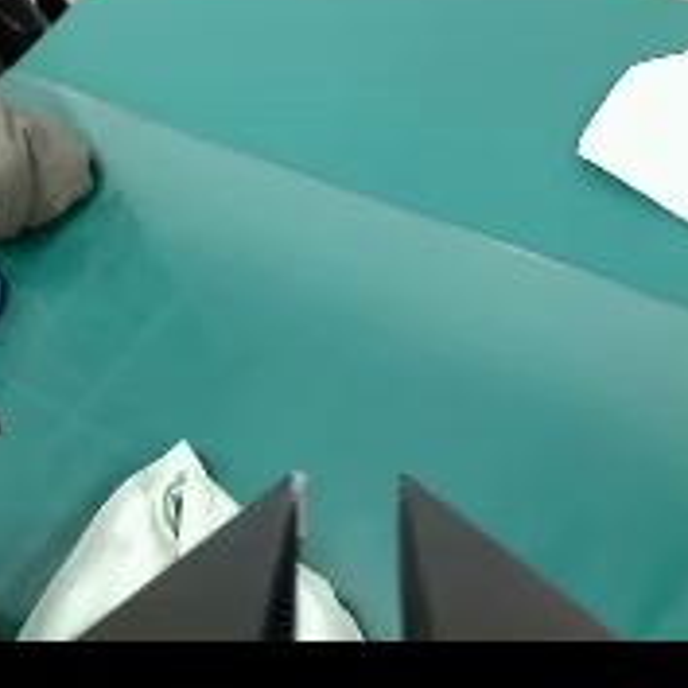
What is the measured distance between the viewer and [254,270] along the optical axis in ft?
2.364

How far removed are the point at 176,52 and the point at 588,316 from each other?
19.59 inches

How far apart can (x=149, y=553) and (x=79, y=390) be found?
16.5 cm

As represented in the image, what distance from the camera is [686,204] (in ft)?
2.194

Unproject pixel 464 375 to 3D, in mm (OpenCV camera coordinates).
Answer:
(85, 22, 636)

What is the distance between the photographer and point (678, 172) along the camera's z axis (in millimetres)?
681

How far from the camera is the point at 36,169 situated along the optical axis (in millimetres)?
746

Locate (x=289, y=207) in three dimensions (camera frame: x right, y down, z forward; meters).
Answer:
(-0.046, -0.114, 0.749)

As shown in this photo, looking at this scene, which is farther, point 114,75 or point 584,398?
point 114,75

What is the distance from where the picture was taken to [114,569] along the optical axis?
588 mm

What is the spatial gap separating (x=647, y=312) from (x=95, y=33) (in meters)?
0.632

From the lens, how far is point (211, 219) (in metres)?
0.758

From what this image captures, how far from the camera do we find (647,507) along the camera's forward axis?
56.3 cm

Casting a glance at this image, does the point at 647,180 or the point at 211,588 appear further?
the point at 647,180

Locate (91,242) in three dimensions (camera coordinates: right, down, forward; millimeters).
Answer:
(-221, -88, 770)

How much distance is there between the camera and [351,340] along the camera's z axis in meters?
0.668

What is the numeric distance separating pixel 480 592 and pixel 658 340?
1.787 ft

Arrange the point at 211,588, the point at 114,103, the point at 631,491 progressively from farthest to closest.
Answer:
the point at 114,103
the point at 631,491
the point at 211,588

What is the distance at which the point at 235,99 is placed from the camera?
2.731ft

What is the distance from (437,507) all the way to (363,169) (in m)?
0.632

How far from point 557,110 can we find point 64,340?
44.8 cm

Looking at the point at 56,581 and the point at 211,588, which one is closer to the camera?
the point at 211,588

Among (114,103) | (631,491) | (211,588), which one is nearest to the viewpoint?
(211,588)
